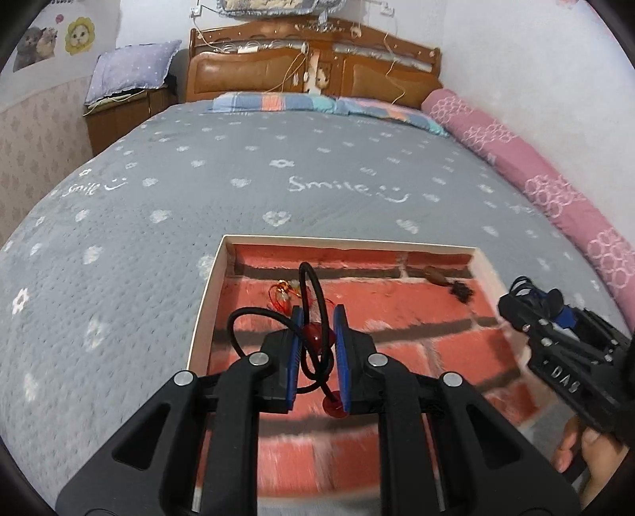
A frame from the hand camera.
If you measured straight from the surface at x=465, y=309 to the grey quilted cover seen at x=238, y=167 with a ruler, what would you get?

Somewhere around 18.9 inches.

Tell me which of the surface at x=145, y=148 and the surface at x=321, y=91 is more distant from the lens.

The surface at x=321, y=91 sits farther back.

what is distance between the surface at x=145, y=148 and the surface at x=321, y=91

Roughly 46.3 inches in a straight line.

